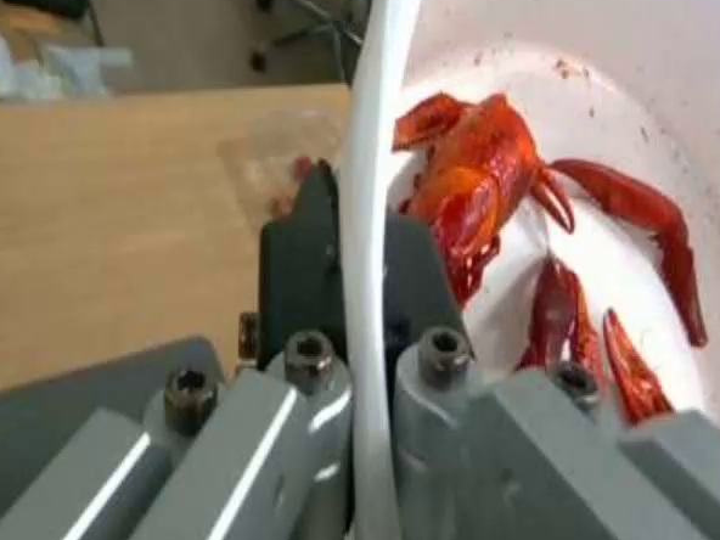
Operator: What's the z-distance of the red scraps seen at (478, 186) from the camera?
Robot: approx. 18.9 cm
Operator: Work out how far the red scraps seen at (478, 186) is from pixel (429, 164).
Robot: approx. 1.9 cm
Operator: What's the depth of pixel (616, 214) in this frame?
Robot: approx. 23.6 cm
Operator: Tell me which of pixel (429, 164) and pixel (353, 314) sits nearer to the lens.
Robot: pixel (353, 314)
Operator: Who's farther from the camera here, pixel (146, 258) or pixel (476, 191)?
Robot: pixel (146, 258)
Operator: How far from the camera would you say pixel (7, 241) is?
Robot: approx. 51.3 cm
